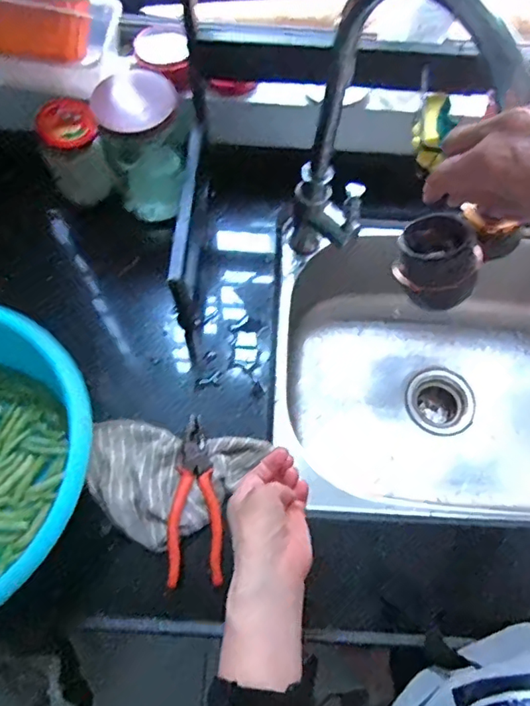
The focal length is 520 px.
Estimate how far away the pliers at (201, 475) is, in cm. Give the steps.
Edge pixels: (194, 416), (169, 589)
Physical size parallel to the image plane ≈ 19.0 cm
Apparent size = sqrt((194 - 169)^2 + (589 - 416)^2) = 175 px
Depth = focal length * physical size / apparent size = 520 * 19.0 / 175 = 56.5 cm
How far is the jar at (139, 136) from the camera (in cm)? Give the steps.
Edge pixels: (129, 68), (171, 219)
Physical size parallel to the image plane ≈ 20.0 cm
Apparent size = sqrt((171 - 129)^2 + (219 - 68)^2) = 157 px
Depth = focal length * physical size / apparent size = 520 * 20.0 / 157 = 66.2 cm
